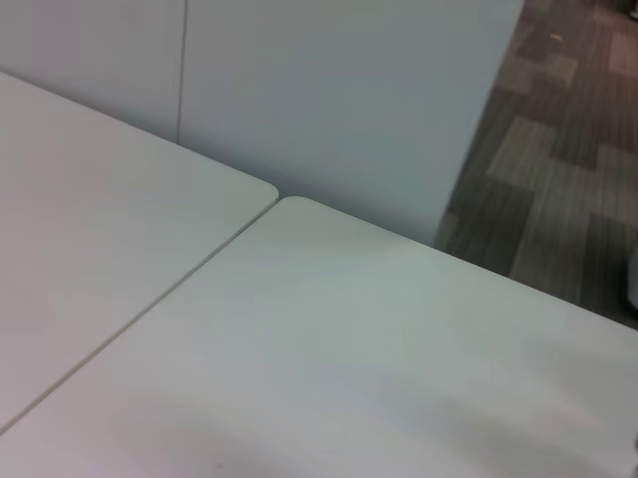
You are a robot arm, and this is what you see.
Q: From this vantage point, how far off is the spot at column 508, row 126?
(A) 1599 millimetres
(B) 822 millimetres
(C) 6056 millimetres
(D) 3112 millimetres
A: (D) 3112 millimetres
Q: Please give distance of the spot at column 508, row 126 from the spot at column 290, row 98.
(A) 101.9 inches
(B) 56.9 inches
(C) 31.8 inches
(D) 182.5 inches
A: (A) 101.9 inches
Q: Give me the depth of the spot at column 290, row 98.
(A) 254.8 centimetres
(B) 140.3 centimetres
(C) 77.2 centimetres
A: (C) 77.2 centimetres
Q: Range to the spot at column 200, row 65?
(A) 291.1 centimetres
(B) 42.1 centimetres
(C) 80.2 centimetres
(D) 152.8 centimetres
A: (C) 80.2 centimetres
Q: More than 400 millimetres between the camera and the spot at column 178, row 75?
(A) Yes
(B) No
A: (A) Yes
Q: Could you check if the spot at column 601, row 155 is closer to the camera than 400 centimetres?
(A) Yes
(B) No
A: (A) Yes
